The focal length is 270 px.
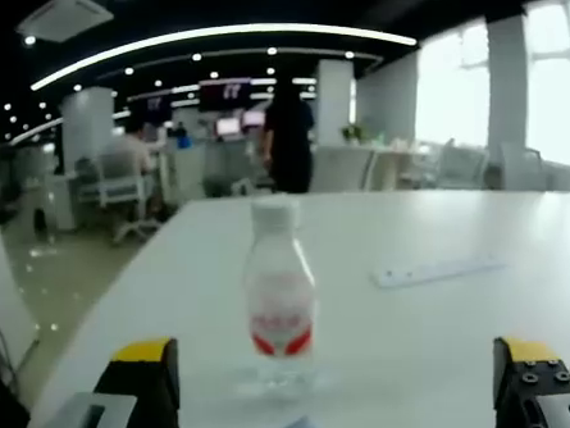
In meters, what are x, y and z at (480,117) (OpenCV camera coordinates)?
(2.271, -1.213, 2.481)

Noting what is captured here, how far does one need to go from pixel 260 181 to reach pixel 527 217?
8.240 feet

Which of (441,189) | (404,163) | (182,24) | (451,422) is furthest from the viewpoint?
(182,24)

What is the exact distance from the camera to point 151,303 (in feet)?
1.148

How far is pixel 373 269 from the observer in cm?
41.6

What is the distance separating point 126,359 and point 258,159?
284.6cm

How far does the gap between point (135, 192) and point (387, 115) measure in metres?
4.542

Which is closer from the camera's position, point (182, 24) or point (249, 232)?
point (249, 232)

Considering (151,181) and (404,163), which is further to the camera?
(404,163)

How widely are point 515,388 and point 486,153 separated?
8.469 feet

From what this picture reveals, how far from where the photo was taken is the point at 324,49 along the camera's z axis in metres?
4.424

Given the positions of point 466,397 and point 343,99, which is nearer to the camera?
point 466,397

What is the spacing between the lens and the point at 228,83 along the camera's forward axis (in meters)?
2.729

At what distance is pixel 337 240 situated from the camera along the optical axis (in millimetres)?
543

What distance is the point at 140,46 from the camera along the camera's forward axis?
334.5 cm

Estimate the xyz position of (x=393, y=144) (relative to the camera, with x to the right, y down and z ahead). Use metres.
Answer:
(1.318, -0.883, 3.099)

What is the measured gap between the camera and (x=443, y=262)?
0.416 meters

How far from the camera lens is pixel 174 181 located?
3351mm

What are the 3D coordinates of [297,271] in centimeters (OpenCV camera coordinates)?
(0.8, 3.6, 17.0)

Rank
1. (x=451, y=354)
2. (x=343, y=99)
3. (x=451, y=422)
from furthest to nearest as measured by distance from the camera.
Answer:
(x=343, y=99) → (x=451, y=354) → (x=451, y=422)

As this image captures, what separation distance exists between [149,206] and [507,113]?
4.026 m

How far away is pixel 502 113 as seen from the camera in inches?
81.61

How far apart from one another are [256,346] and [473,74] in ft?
12.267
